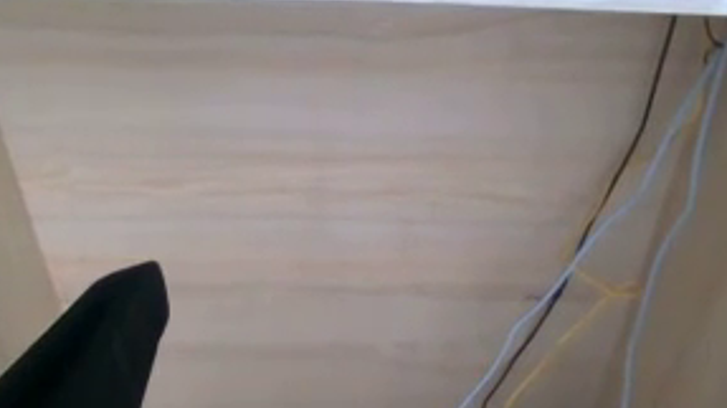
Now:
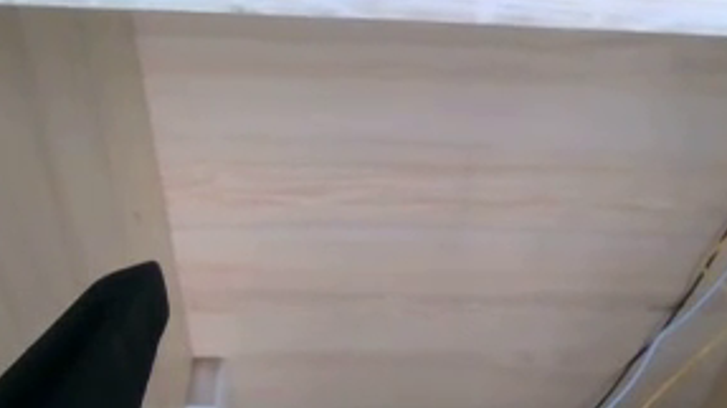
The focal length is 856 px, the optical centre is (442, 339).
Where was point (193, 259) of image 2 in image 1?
[58, 250]
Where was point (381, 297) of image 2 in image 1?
[252, 287]
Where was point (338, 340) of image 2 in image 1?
[216, 331]
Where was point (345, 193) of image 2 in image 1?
[199, 183]
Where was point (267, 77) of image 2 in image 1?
[102, 67]
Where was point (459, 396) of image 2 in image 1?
[348, 388]
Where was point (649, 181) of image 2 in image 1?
[504, 170]
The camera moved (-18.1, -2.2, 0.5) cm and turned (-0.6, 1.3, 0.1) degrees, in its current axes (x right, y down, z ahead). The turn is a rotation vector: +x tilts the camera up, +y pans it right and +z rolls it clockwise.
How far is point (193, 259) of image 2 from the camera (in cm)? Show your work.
Match in image 1: (58, 250)
Lens distortion: small
Without the rotation = (58, 250) rotated by (0.6, -1.3, -0.1) degrees = (34, 241)
Parallax in x = 34 - 193 = -159 px
Pixels from centre = 34 - 442 = -408 px
Depth = (focal length * move right - pixels from centre * move ahead) / parallax = (856 * (-18.1) - (-408) * 0.5) / (-159) = (-15493.6 - (-204)) / (-159) = -15289.6 / (-159) = 96.2 cm
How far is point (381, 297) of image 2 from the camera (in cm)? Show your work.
Match in image 1: (252, 287)
Lens distortion: small
Without the rotation = (252, 287) rotated by (0.6, -1.3, -0.1) degrees = (231, 278)
Parallax in x = 231 - 381 = -150 px
Pixels from centre = 231 - 442 = -211 px
Depth = (focal length * move right - pixels from centre * move ahead) / parallax = (856 * (-18.1) - (-211) * 0.5) / (-150) = (-15493.6 - (-105.5)) / (-150) = -15388.1 / (-150) = 102.6 cm
